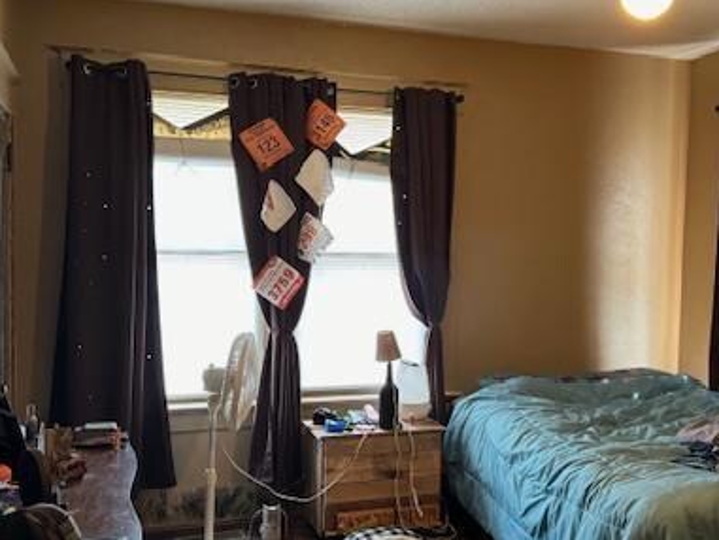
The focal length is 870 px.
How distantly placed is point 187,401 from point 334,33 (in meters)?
1.95

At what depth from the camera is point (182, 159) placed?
4.23 m

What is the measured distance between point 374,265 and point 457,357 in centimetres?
67

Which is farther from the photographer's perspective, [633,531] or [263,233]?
[263,233]

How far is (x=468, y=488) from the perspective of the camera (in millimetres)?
3954

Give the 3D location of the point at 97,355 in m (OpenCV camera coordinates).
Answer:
(-1.17, 0.39, 3.99)

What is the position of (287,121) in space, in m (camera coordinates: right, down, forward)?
(-0.34, -0.70, 4.22)

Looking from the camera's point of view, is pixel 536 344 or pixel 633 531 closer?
pixel 633 531

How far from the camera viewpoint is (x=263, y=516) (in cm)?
401

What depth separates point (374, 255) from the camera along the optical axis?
4.49m

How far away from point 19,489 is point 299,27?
279 cm

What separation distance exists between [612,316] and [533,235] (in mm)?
672

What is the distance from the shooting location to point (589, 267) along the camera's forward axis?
15.7ft

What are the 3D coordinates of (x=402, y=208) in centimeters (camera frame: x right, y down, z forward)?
(22, -31, 439)

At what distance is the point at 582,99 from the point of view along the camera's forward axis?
4748 mm

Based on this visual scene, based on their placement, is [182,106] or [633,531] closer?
[633,531]

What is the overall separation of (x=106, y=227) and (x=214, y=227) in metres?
0.51

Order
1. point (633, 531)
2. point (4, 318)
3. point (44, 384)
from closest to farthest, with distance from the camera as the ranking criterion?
point (633, 531)
point (4, 318)
point (44, 384)

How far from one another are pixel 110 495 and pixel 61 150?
6.89ft

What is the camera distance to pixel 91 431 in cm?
329

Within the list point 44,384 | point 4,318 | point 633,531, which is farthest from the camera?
point 44,384

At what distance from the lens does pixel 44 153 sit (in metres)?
4.06

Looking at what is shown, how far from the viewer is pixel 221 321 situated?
430 centimetres
